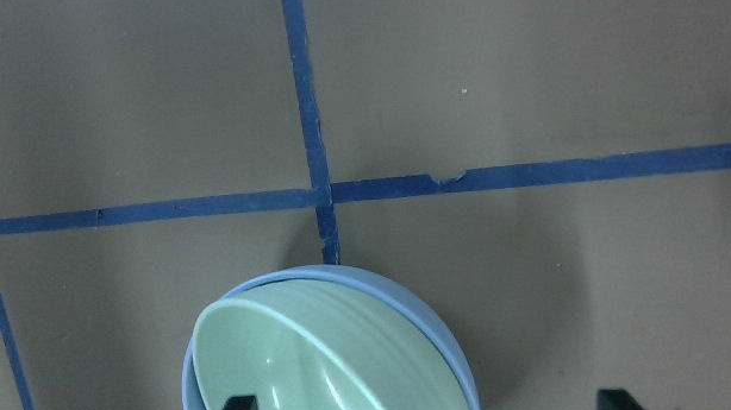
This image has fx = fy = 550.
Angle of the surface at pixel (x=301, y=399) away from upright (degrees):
73
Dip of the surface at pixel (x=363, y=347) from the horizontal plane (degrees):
80
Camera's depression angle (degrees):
67
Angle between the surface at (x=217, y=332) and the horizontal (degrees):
57
